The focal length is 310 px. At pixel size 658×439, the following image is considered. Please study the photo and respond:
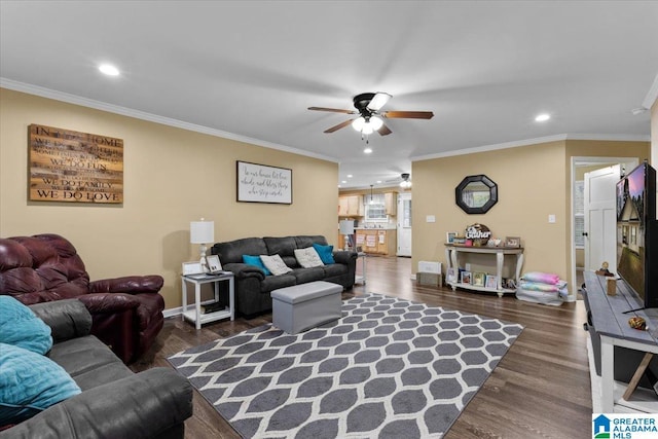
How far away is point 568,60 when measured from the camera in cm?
237

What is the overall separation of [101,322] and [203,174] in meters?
2.29

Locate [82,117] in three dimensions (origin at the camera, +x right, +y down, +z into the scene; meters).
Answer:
(-2.56, -1.06, 3.18)

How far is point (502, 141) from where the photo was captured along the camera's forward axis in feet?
15.9

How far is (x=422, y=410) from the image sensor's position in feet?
6.33

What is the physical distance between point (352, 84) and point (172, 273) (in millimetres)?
3104

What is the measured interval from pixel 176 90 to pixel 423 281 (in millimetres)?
4748

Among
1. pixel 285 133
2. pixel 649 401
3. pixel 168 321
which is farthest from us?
pixel 285 133

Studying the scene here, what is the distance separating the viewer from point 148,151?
365 centimetres

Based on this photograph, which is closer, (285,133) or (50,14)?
(50,14)

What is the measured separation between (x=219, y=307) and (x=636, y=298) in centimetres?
408

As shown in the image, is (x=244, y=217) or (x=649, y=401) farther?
(x=244, y=217)

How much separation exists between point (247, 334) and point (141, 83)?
263 centimetres

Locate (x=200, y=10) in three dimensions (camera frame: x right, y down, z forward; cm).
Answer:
(-77, -126, 185)

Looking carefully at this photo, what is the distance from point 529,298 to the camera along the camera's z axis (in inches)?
175

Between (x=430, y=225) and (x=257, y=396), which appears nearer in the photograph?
(x=257, y=396)

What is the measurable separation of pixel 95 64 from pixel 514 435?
390 cm

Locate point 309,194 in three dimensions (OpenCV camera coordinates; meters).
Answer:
(-0.35, -0.46, 5.71)

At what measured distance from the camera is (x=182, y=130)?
156 inches

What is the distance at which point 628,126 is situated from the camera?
402 cm

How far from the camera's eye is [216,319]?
353 cm

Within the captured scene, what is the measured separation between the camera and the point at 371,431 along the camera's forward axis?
5.73 ft

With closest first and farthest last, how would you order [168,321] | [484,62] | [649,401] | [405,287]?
[649,401], [484,62], [168,321], [405,287]
